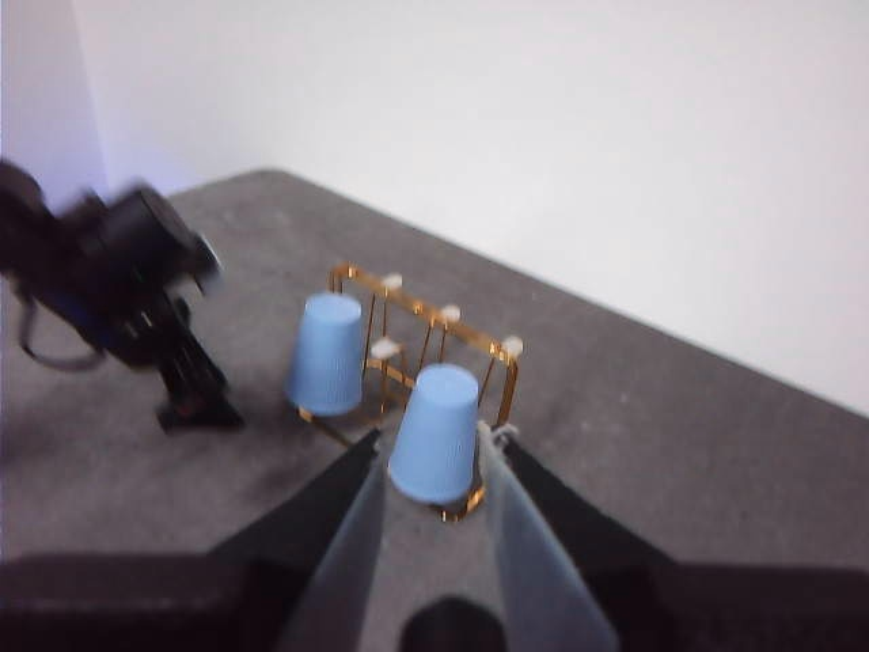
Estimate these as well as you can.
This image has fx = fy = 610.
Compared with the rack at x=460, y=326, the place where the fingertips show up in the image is lower.
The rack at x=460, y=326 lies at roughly 567 millimetres from the camera.
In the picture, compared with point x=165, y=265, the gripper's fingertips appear lower.
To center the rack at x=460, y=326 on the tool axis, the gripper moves 14 millimetres right and 135 millimetres down.
